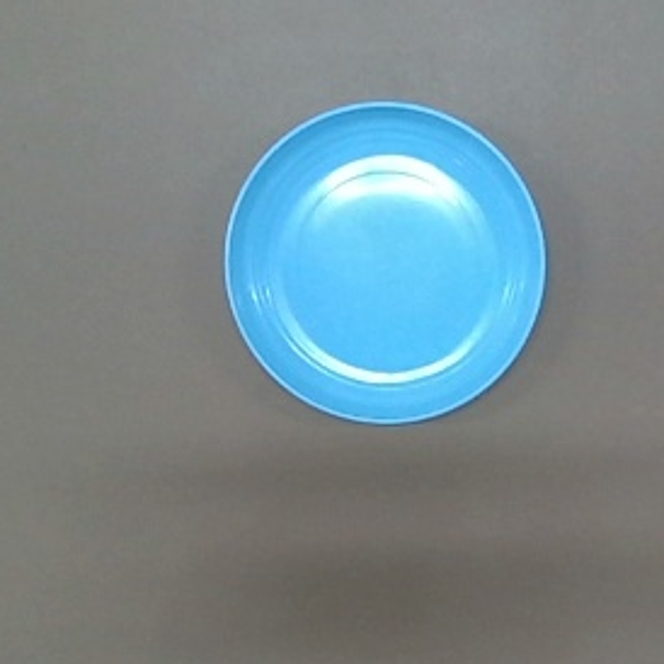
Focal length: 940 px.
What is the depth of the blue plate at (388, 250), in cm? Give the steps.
True size ≈ 19.7 cm
Edge pixels: (385, 102), (385, 422)
Size in pixels = 422 − 102 = 320 px
Depth = focal length × true size ÷ size in pixels = 940 × 19.7 ÷ 320 = 57.9 cm
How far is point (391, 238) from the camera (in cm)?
59.3
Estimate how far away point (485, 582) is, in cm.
62.9
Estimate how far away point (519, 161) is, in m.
0.593
